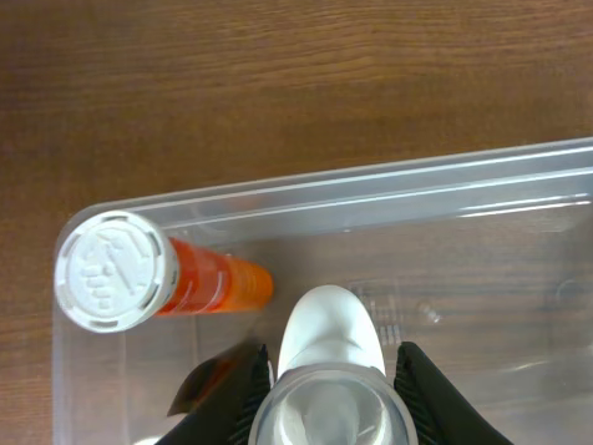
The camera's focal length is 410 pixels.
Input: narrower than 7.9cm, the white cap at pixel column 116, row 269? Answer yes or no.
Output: Yes
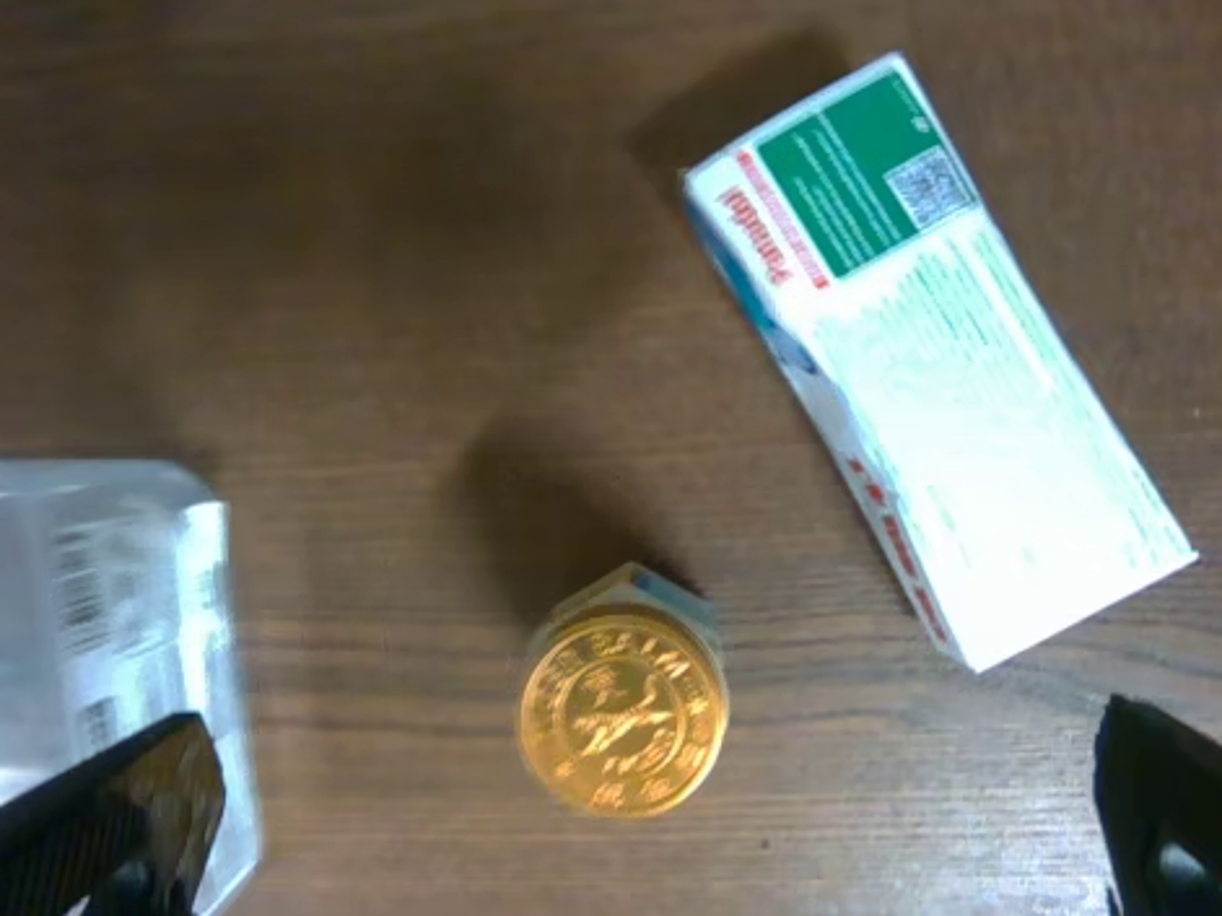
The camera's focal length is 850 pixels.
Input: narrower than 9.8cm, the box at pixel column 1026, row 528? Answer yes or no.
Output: Yes
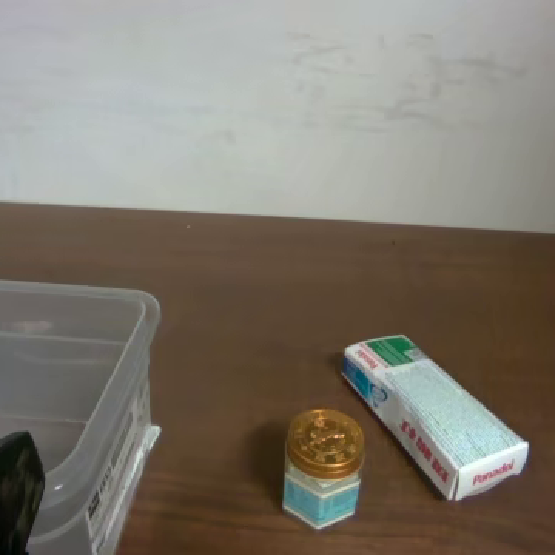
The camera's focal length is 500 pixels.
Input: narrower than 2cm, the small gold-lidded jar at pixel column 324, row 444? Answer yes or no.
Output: No
